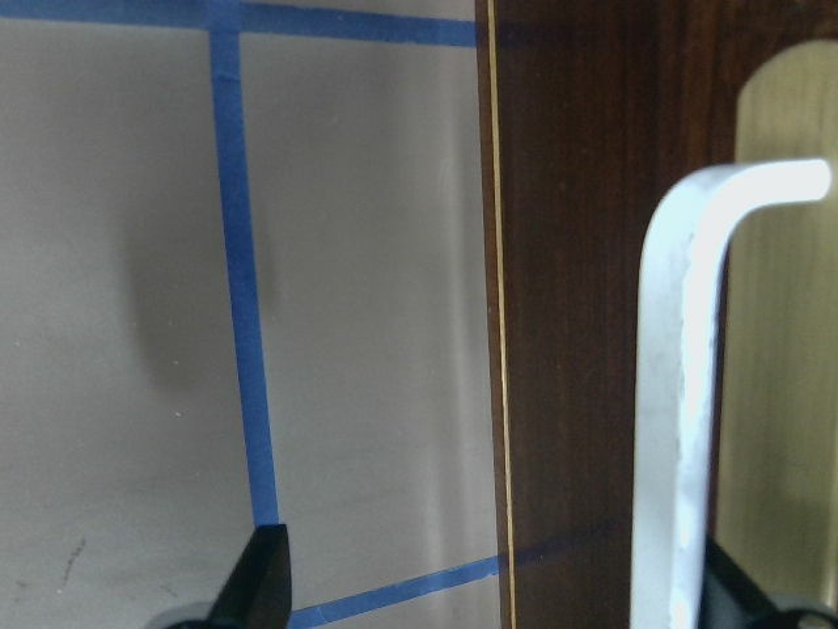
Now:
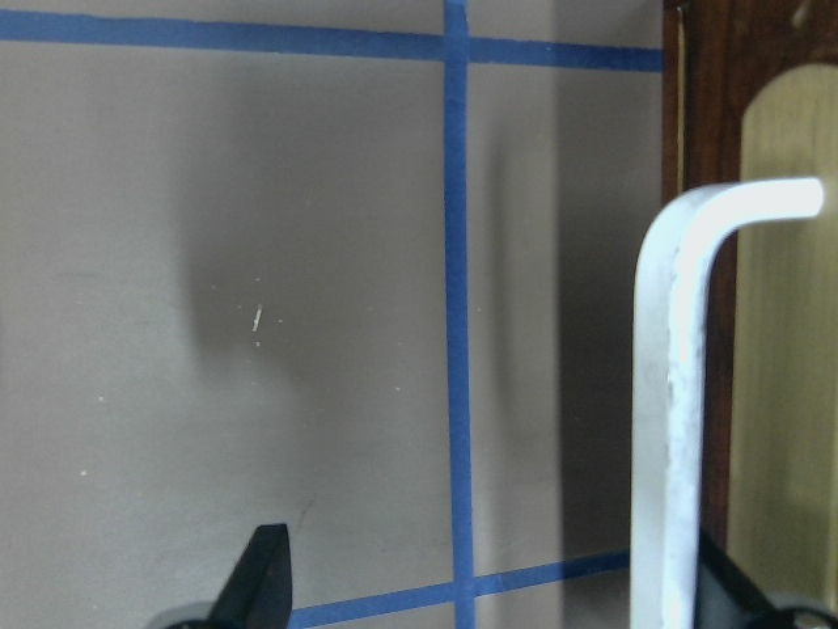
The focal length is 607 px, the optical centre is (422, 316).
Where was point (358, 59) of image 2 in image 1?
[94, 26]
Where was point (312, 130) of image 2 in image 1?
[39, 112]
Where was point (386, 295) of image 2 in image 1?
[155, 306]
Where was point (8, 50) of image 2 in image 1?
out of view
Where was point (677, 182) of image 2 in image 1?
[495, 171]
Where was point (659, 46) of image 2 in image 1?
[470, 19]
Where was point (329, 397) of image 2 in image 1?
[89, 429]
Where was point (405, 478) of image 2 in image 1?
[195, 514]
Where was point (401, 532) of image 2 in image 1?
[195, 573]
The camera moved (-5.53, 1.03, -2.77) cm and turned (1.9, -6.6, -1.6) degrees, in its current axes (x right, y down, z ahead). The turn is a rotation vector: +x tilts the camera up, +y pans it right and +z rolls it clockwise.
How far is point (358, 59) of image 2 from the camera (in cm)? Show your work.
Same point in image 1: (94, 26)
Lens distortion: small
Without the rotation = (94, 26) rotated by (-1.9, 6.6, 1.6) degrees = (191, 57)
Parallax in x = 191 - 358 = -167 px
Pixels from centre = 191 - 422 = -231 px
Depth = (focal length · move right - pixels from centre · move ahead) / parallax = (607 · (-5.53) - (-231) · (-2.77)) / (-167) = (-3356.71 - 639.87) / (-167) = -3996.58 / (-167) = 23.9 cm
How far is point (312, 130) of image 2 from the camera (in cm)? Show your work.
Same point in image 1: (39, 112)
Lens distortion: small
Without the rotation = (39, 112) rotated by (-1.9, 6.6, 1.6) degrees = (139, 137)
Parallax in x = 139 - 312 = -173 px
Pixels from centre = 139 - 422 = -283 px
Depth = (focal length · move right - pixels from centre · move ahead) / parallax = (607 · (-5.53) - (-283) · (-2.77)) / (-173) = (-3356.71 - 783.91) / (-173) = -4140.62 / (-173) = 23.9 cm
